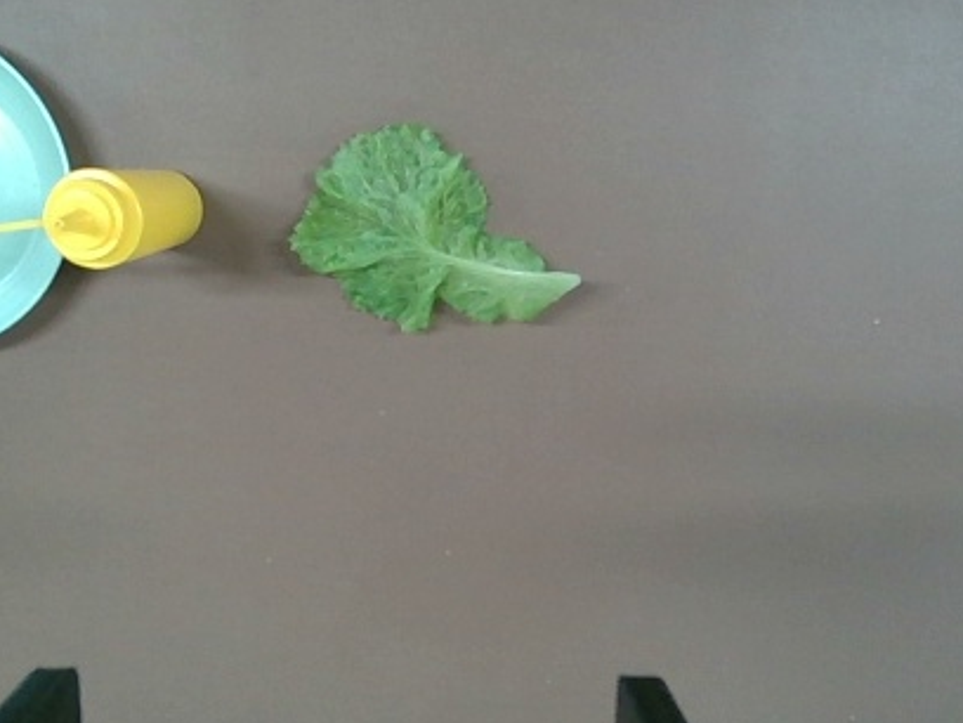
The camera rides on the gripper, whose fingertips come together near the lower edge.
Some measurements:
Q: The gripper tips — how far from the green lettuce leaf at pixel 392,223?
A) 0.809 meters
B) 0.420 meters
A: B)
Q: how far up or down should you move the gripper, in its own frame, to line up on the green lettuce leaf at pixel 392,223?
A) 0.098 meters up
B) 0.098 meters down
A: A)
